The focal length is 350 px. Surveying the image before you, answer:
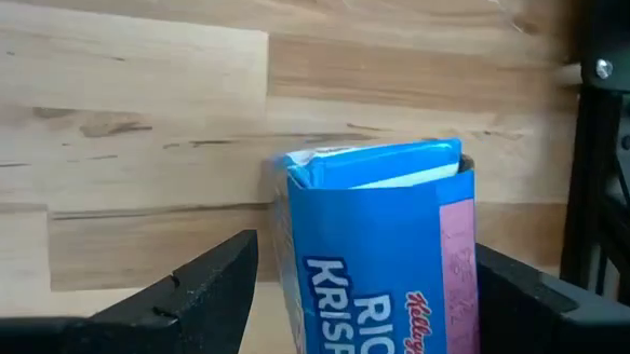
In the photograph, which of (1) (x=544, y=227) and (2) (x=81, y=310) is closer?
(2) (x=81, y=310)

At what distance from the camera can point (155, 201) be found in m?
0.173

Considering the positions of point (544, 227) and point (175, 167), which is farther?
point (544, 227)

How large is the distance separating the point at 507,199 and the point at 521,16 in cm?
10.8

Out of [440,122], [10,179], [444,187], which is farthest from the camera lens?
[440,122]

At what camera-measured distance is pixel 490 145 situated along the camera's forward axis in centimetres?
20.9

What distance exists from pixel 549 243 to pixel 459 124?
104 mm

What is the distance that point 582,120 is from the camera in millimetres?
218

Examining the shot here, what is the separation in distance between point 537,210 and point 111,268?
0.249m

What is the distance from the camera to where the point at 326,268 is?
6.8 cm

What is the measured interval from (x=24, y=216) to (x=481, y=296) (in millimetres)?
193

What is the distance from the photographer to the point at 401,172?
0.072 meters

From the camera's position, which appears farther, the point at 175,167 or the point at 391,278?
the point at 175,167

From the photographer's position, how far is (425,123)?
0.199 m

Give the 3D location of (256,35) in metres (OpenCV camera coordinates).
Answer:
(-0.029, -0.071, 0.175)

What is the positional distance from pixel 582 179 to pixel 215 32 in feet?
0.773

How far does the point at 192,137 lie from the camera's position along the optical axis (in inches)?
6.85

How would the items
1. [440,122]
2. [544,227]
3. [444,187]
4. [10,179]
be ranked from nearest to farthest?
[444,187]
[10,179]
[440,122]
[544,227]

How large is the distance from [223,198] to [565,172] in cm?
21.3

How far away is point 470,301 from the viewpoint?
7.2 cm

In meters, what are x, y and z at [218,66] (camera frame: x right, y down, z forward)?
(-0.047, -0.055, 0.173)

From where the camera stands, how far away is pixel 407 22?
0.191m

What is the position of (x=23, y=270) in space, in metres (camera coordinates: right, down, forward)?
(-0.139, 0.044, 0.164)
